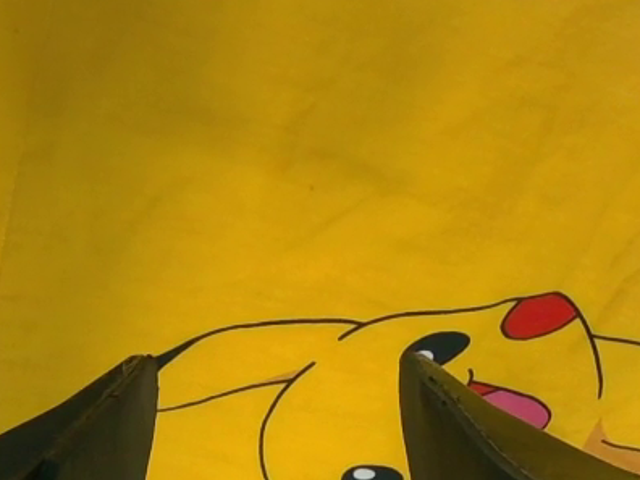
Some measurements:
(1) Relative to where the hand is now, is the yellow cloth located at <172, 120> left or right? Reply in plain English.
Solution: Relative to the end effector, the yellow cloth located at <172, 120> falls on the left.
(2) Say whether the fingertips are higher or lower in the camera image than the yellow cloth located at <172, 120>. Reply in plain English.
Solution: In the camera image, the fingertips appear lower than the yellow cloth located at <172, 120>.
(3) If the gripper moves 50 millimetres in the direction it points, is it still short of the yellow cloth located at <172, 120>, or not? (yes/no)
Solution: Yes
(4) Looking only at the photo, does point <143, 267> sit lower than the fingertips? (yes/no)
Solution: No.
